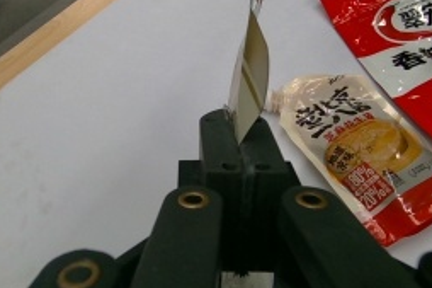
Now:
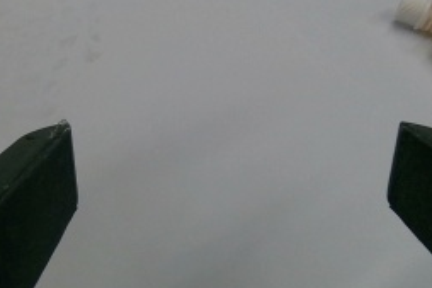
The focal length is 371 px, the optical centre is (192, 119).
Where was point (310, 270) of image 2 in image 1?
out of view
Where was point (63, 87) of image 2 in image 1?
[34, 244]
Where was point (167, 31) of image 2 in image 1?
[95, 165]
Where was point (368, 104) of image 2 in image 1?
hidden
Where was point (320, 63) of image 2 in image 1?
hidden
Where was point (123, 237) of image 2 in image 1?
out of view
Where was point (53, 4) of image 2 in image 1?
out of view
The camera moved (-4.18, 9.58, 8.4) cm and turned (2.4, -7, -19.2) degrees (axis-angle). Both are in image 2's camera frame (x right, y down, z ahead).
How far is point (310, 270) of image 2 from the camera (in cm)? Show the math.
Same point in image 1: out of view, so can't triangulate
Depth by eye ≈ 15.0 cm
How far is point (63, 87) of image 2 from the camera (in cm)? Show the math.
Same point in image 1: (34, 244)
Lens distortion: small
Without the rotation = (34, 244) rotated by (-2.4, 7, 19.2) degrees = (50, 205)
Disparity in y = 205 - 87 = 118 px
Pixels from centre = 205 - 119 = 86 px
Depth = (focal length × move down - pixels from centre × move ahead) / disparity = (371 × 9.58 - 86 × 8.4) / 118 = (3554.18 - 722.4) / 118 = 2831.78 / 118 = 24.0 cm
